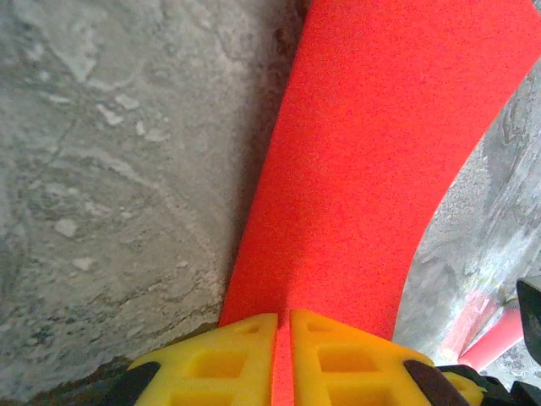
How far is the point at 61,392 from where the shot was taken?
0.189 feet

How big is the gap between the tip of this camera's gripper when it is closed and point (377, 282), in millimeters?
51

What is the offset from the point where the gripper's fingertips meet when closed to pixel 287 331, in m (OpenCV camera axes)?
(0.003, 0.002, 0.004)

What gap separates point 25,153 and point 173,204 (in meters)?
0.022

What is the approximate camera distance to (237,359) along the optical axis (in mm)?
69

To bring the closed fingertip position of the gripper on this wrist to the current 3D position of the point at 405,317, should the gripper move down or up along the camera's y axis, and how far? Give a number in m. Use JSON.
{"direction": "down", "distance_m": 0.026}

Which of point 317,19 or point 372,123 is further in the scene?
point 372,123

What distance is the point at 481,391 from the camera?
0.165 meters

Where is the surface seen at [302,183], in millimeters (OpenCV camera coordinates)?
(6, -4, 76)

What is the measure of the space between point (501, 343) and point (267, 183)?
480 millimetres

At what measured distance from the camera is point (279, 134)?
66 mm

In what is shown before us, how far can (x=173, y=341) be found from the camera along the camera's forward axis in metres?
0.070

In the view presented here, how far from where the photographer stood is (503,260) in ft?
1.017

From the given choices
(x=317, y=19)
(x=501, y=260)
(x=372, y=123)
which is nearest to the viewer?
(x=317, y=19)

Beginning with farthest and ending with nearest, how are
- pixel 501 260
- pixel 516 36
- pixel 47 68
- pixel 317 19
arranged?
pixel 501 260, pixel 516 36, pixel 317 19, pixel 47 68

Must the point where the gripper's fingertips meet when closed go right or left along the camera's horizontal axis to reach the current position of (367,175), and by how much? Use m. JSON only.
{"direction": "right", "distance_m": 0.024}

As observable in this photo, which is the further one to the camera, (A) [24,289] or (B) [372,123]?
(B) [372,123]

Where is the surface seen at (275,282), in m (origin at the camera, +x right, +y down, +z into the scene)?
(0.000, 0.020, 0.085)

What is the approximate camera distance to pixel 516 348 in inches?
22.35

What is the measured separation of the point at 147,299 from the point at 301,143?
4.3 cm

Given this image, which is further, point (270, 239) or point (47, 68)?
point (270, 239)

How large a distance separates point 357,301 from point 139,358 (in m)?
0.081

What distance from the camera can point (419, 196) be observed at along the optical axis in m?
0.121

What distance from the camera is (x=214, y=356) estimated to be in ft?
0.230

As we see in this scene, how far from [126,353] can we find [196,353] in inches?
0.53

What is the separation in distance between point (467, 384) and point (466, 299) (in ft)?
0.380

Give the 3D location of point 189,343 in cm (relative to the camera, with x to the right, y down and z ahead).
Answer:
(-1.8, 3.0, 7.1)
